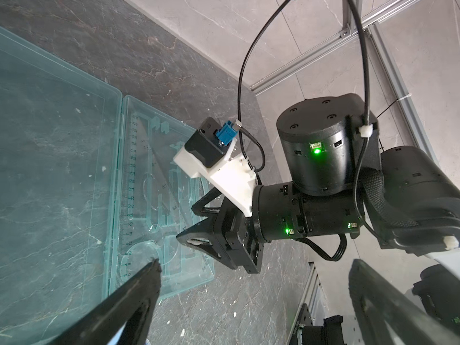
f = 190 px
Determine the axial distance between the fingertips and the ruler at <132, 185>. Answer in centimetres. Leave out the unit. 15.1
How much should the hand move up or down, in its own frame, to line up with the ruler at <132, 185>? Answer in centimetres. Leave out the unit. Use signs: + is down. 4.7
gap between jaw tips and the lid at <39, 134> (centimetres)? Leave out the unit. 24.4
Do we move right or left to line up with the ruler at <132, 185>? left
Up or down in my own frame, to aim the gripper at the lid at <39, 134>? up
